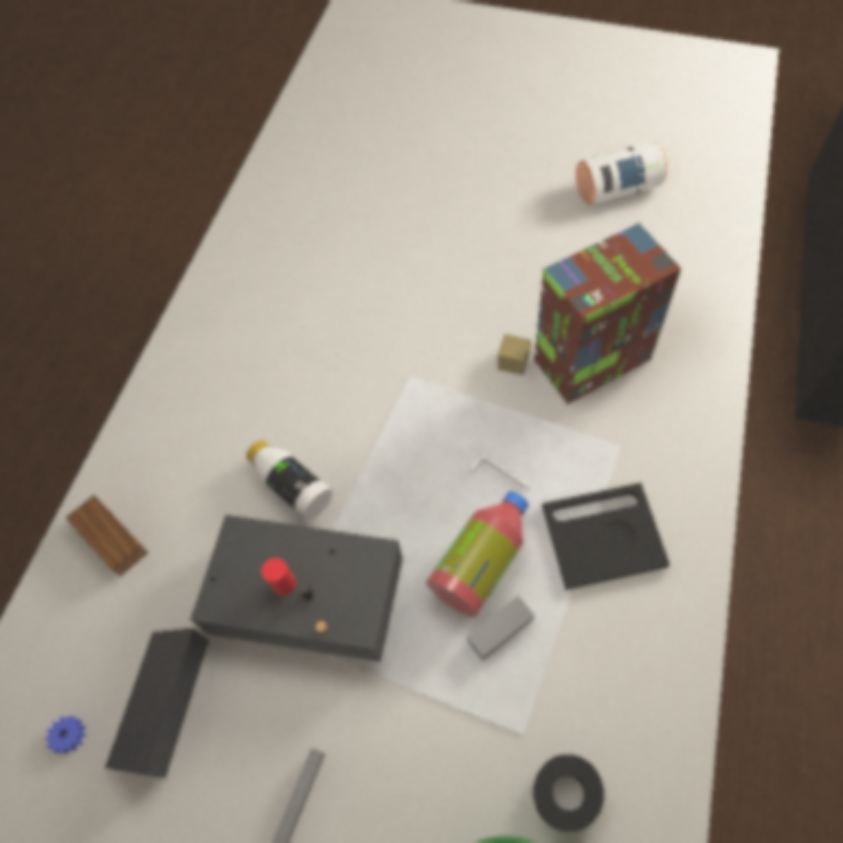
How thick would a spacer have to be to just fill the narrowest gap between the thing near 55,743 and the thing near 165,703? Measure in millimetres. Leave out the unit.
30
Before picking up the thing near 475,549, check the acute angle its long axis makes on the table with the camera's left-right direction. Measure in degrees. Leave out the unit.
55
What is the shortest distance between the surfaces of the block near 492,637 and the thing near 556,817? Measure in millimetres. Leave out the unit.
121
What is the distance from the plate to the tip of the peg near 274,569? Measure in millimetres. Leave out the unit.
49
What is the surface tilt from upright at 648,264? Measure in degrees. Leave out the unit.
90
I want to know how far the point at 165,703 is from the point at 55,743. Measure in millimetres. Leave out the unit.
130
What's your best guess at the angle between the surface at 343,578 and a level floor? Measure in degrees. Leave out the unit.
0
